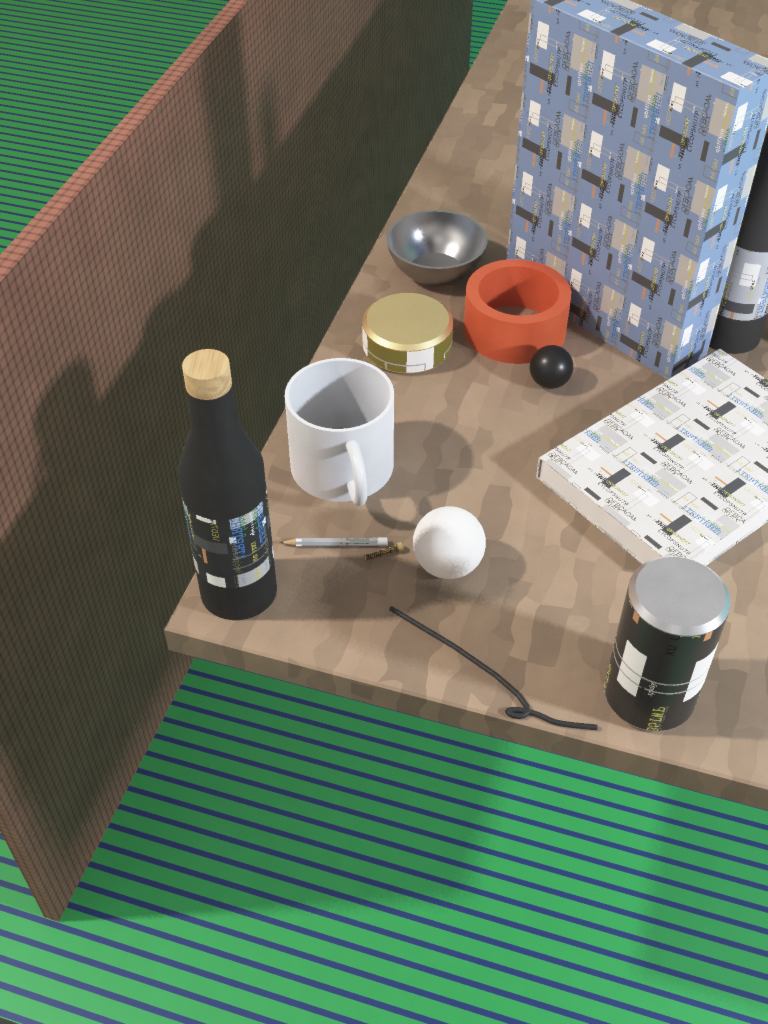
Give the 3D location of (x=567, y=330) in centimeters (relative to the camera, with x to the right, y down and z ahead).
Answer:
(17.8, -17.6, 113.5)

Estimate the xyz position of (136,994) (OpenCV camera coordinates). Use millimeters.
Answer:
(-293, 571, 1386)

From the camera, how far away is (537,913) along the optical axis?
145.3 cm

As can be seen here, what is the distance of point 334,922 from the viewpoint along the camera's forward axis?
56.90 inches

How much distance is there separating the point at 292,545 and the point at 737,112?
479 millimetres

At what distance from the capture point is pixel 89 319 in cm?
117.5

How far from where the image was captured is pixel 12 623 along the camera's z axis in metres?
1.163

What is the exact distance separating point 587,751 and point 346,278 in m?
1.344

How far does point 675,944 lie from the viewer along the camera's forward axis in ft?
4.682

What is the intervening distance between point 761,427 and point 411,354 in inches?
12.37

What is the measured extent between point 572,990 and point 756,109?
1006 millimetres

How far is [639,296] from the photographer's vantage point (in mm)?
1058

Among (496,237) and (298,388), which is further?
(496,237)

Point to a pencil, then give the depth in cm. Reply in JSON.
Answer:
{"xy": [337, 542], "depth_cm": 94.4}

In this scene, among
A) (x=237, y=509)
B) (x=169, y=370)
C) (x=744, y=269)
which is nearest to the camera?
(x=237, y=509)

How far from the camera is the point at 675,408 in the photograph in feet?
3.358

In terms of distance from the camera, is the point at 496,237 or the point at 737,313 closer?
the point at 737,313

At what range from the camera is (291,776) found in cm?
158.1

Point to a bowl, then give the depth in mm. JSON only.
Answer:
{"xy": [436, 246], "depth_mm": 1213}
